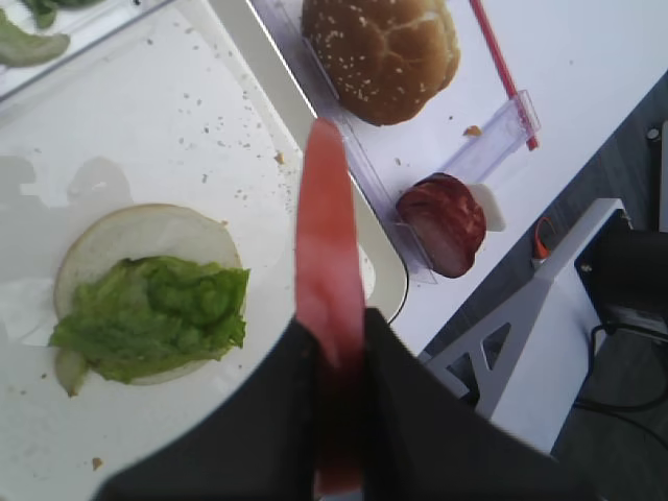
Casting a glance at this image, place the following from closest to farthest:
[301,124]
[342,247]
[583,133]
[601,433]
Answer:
[342,247]
[301,124]
[583,133]
[601,433]

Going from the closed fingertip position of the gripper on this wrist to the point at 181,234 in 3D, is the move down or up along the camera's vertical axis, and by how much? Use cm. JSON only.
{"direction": "up", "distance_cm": 2.4}

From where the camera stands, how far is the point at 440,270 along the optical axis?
33.9 centimetres

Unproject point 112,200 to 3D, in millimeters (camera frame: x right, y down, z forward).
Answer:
(-113, -13, 261)

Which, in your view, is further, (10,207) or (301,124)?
(301,124)

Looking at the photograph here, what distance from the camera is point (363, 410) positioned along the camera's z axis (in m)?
0.096

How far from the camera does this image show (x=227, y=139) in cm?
29.1

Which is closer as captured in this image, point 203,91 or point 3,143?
point 3,143

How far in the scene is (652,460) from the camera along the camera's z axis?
6.789ft

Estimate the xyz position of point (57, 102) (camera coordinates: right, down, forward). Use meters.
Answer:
(-0.132, -0.059, 0.245)

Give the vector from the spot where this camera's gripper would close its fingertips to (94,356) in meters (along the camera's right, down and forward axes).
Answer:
(-0.110, 0.031, 0.112)

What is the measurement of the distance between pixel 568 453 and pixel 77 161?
1.905m

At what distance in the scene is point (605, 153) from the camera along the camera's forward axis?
1620 millimetres

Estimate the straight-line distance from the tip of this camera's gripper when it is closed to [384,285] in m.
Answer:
0.234

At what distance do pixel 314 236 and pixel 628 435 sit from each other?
228.8 centimetres

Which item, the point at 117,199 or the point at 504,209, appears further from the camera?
the point at 504,209

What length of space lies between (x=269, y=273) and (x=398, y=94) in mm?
131

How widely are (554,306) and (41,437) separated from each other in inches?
15.42

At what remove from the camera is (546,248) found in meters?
1.503

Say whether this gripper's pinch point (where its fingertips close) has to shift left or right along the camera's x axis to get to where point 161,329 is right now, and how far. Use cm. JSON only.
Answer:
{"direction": "left", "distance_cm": 8.2}

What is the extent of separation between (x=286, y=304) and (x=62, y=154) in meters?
0.150

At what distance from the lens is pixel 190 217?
270mm

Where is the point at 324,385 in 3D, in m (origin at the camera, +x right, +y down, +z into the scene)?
(-0.002, 0.030, 0.096)

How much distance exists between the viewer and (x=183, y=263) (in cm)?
26.3

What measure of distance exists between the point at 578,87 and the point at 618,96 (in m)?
0.064

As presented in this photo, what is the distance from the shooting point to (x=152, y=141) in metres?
0.270

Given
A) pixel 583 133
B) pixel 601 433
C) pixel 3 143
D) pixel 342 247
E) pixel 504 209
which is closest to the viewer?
pixel 342 247
